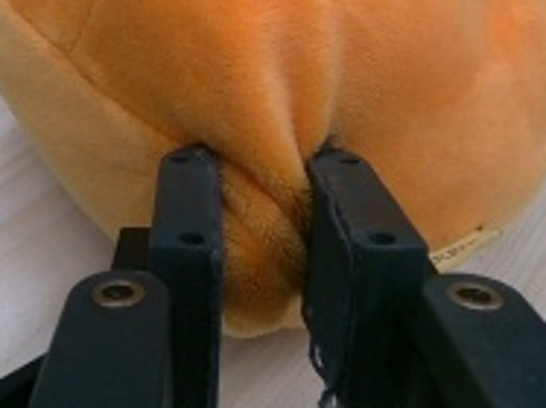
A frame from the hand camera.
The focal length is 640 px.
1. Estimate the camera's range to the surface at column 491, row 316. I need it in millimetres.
70 millimetres
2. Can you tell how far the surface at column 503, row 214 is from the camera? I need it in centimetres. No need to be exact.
13 centimetres
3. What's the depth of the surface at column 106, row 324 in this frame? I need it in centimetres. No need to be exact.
6 centimetres
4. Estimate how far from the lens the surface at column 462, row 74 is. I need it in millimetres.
104 millimetres
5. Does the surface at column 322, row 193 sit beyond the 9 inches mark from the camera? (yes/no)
no
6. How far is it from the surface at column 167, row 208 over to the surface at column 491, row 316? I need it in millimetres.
40 millimetres
